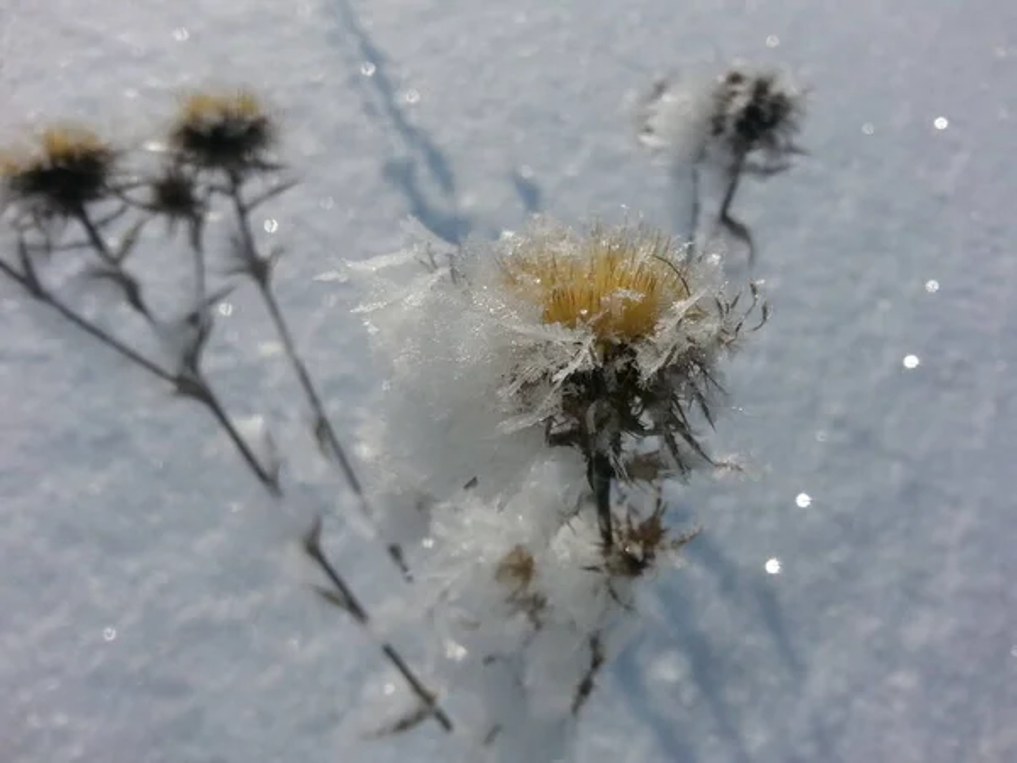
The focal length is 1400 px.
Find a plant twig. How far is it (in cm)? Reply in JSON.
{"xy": [292, 353], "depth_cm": 24.1}
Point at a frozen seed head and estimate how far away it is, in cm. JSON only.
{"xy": [600, 280], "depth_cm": 16.1}
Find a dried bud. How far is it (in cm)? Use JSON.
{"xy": [224, 131], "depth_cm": 22.1}
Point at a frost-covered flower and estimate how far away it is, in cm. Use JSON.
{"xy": [550, 358], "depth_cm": 15.5}
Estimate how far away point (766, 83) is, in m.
0.239
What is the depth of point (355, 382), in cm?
28.3
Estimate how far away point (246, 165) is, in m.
0.224
